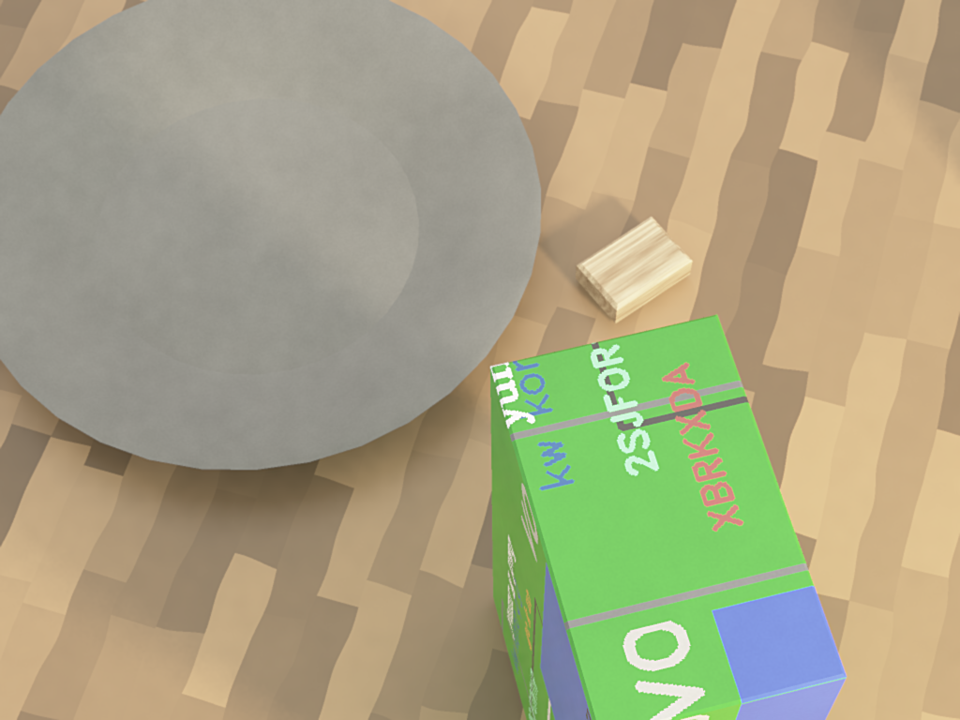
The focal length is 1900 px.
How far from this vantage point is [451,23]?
732 mm

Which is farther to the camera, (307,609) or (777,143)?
(777,143)

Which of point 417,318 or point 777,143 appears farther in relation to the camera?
point 777,143

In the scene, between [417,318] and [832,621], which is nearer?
[832,621]

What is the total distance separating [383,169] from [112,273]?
0.105 meters

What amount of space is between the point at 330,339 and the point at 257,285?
35 mm

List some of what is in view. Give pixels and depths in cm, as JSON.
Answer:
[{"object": "block", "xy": [633, 269], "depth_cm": 66.7}]

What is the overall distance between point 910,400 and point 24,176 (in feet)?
1.060

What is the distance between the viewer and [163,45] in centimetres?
71.1

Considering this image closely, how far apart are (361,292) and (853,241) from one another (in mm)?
178

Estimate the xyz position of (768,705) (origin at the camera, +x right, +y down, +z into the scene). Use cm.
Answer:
(6.7, 8.1, 44.4)

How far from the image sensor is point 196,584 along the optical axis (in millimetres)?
626

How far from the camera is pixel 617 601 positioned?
1.469 ft

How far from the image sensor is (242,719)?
60.5 centimetres

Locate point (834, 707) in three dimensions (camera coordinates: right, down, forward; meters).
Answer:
(0.113, 0.110, 0.605)

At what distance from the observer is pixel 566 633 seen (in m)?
0.446

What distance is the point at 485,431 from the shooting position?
2.137 feet

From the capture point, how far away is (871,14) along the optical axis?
0.732 meters
